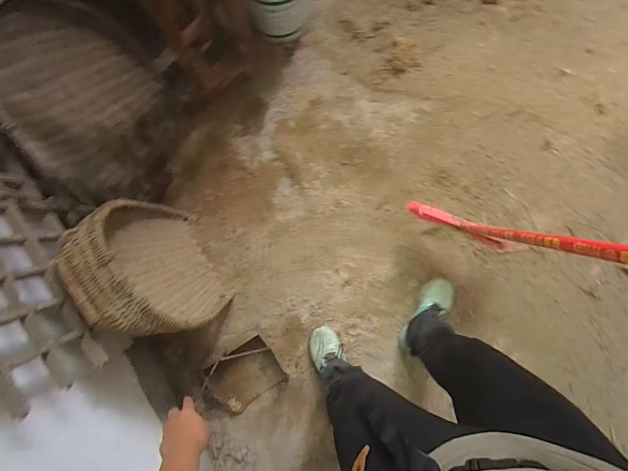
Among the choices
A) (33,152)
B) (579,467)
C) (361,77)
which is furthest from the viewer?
(361,77)

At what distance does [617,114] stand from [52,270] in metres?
2.070

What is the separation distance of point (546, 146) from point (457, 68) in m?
0.490

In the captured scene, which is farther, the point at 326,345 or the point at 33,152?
the point at 326,345

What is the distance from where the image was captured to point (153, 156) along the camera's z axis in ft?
4.357

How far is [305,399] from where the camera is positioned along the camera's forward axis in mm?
1321

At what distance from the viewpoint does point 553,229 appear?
1387mm

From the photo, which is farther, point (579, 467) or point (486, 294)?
point (486, 294)

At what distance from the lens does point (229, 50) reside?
4.287 ft

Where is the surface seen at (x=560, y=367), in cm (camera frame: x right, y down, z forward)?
(94.0, 50.3, 135.0)

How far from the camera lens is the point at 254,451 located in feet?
4.257

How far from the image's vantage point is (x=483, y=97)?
4.792 ft

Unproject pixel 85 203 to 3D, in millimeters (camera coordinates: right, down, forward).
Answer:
(-718, -102, 1032)

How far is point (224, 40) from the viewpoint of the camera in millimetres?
1281

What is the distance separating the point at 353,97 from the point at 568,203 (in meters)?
0.973

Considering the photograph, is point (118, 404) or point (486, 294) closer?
point (118, 404)

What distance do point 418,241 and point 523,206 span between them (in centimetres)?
45.2

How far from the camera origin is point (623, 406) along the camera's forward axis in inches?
53.38

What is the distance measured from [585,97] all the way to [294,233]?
4.381 feet

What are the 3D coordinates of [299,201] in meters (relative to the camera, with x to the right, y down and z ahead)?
(-0.064, -0.140, 1.370)

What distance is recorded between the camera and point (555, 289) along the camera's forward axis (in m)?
1.368

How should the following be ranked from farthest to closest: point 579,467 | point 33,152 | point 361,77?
point 361,77 → point 33,152 → point 579,467

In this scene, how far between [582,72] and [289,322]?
157.7 centimetres
